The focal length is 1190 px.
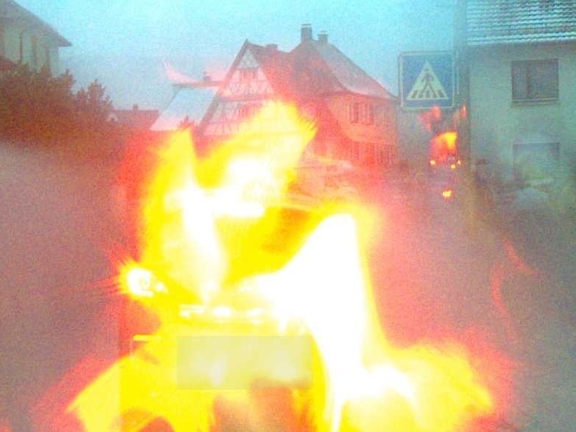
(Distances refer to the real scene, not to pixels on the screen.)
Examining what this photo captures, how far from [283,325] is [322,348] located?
270mm

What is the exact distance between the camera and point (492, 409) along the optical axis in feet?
28.0

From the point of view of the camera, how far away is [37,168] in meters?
33.0

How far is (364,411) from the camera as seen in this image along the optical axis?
7.22 metres

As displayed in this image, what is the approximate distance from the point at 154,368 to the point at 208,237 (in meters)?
0.82

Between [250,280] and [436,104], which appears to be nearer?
[250,280]

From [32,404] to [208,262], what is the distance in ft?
6.67

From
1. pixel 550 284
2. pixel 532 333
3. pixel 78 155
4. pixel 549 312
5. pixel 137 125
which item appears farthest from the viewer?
pixel 137 125

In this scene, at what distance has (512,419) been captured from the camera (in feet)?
26.7

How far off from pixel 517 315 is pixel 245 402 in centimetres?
682

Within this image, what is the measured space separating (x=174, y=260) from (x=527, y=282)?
11.1 metres

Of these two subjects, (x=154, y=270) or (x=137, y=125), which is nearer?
(x=154, y=270)

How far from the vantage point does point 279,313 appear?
7235mm

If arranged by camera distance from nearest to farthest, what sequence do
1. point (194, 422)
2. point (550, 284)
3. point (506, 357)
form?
point (194, 422)
point (506, 357)
point (550, 284)

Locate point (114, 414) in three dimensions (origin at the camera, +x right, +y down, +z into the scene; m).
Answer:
(-1.05, 1.13, 7.15)

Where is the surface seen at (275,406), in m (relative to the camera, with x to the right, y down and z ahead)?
(-0.08, 1.08, 7.12)

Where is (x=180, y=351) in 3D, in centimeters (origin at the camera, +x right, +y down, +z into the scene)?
(-65, 78, 718)

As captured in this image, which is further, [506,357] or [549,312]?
[549,312]

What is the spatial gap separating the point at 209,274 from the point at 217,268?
6 centimetres

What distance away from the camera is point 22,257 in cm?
2374

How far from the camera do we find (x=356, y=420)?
285 inches

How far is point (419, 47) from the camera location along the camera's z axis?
1713 cm

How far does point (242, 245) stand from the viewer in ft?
23.8
